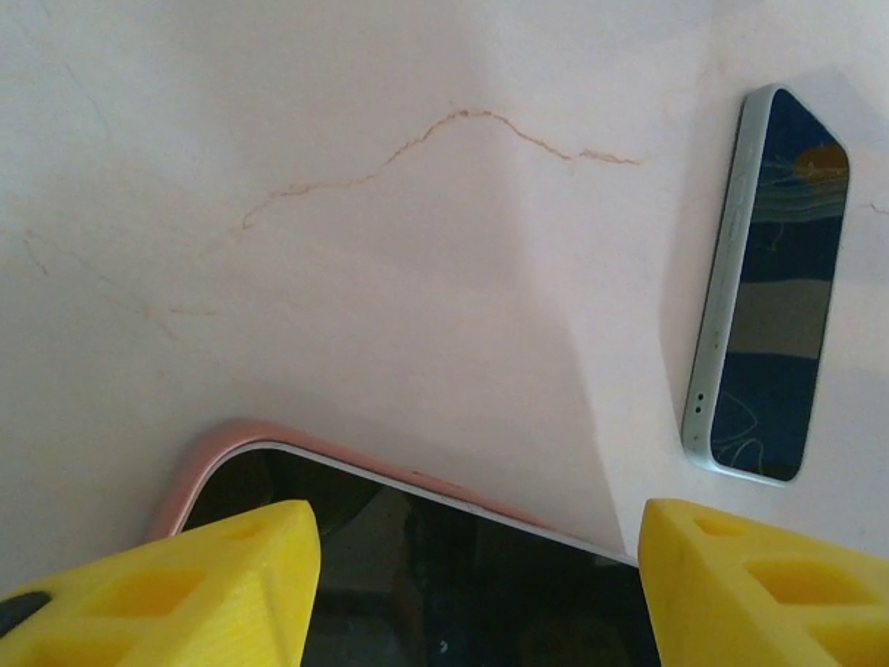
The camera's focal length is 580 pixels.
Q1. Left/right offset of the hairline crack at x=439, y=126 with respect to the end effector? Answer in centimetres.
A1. left 1.0

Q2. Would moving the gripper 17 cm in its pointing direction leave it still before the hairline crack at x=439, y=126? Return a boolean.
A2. false

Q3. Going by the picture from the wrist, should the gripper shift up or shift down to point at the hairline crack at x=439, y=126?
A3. up

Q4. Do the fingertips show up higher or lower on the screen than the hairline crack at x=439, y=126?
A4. lower

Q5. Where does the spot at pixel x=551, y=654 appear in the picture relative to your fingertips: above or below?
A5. below

